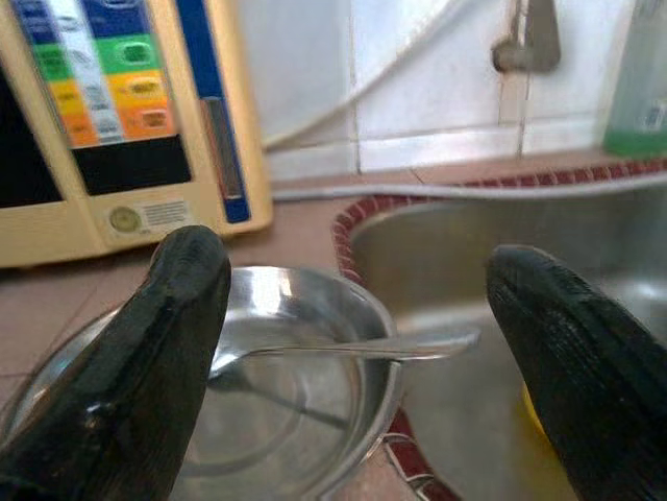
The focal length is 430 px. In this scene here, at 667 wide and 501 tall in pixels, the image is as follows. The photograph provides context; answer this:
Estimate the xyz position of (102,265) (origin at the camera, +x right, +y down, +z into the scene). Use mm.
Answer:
(-181, 9, 325)

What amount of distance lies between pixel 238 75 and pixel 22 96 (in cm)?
12.7

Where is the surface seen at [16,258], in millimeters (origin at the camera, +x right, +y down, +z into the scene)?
(-223, 3, 293)

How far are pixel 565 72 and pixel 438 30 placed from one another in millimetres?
156

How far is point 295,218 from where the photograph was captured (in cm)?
38.1

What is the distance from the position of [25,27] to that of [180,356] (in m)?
0.26

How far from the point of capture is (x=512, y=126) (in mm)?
478

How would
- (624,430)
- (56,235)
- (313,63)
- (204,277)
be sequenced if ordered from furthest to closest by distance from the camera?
(313,63)
(56,235)
(204,277)
(624,430)

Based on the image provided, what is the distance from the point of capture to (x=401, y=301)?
0.43 m

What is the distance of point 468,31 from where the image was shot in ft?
1.40

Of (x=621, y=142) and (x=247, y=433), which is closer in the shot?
(x=247, y=433)

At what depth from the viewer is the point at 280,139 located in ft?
1.44

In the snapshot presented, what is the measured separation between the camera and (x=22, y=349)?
24.9 centimetres

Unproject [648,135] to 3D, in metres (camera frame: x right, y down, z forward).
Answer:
(0.329, -0.125, 0.437)

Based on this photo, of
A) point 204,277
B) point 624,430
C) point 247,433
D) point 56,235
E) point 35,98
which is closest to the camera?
point 624,430

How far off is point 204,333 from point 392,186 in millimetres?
347

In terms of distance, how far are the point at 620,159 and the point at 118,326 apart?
0.54 meters

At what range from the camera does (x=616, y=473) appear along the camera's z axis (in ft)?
0.20

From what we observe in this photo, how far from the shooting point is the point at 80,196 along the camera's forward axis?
0.28 m

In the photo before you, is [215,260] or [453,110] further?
[453,110]

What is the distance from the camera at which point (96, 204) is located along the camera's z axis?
0.28m

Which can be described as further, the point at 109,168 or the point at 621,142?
the point at 621,142

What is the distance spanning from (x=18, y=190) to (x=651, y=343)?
1.090ft
